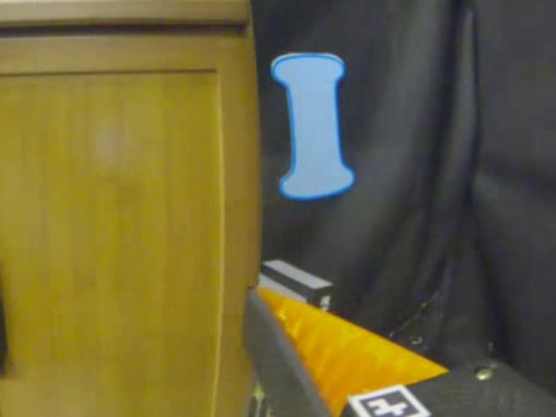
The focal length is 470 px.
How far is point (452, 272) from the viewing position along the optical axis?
112.8cm

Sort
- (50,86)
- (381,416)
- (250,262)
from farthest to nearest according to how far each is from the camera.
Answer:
(250,262)
(50,86)
(381,416)

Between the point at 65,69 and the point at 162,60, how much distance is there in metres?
0.09

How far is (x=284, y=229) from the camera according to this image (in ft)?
3.04

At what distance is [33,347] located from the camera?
36.8cm

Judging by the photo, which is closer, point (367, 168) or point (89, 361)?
point (89, 361)

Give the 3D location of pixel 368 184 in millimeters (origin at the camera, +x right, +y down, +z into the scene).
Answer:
(196, -51, 971)

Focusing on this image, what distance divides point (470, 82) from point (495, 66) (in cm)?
7.9

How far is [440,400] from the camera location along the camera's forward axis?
93 millimetres

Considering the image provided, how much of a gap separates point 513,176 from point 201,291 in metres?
0.86

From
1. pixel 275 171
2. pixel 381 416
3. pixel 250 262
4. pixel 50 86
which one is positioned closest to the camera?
pixel 381 416

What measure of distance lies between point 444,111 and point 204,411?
0.87 meters

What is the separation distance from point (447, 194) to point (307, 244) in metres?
0.37

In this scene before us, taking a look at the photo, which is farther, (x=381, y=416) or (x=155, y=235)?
(x=155, y=235)

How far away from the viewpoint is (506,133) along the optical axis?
0.99 meters

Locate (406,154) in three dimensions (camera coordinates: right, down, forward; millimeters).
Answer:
(287, -119, 984)

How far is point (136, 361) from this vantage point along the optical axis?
0.41 m

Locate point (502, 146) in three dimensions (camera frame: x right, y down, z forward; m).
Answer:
(0.549, -0.125, 1.007)

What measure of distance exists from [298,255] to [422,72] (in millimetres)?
525

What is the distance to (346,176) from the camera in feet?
3.13

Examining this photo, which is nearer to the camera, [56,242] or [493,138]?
[56,242]

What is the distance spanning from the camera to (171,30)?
361 mm

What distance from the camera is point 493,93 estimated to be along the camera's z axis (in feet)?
3.31
